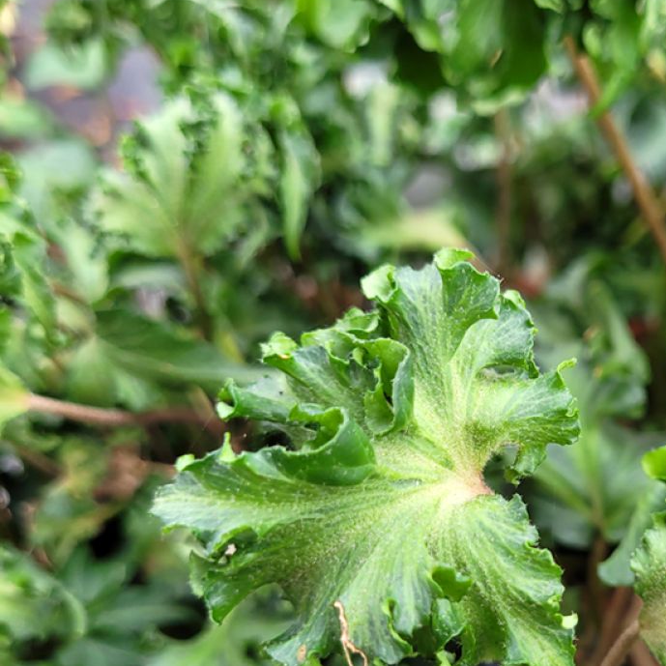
range the clustered leaf rosette @ (392, 482) to the thin stem @ (642, 197): 5.0 inches
farther object (the thin stem @ (642, 197) | the clustered leaf rosette @ (392, 482)): The thin stem
the spot at pixel (166, 598) z distance from camera: 11.8 inches
measured depth of the spot at pixel (385, 445): 8.3 inches
the spot at pixel (485, 199) distance from lens: 14.8 inches
point-to-point distance the spot at pixel (385, 445)–the spot at pixel (166, 598): 4.3 inches
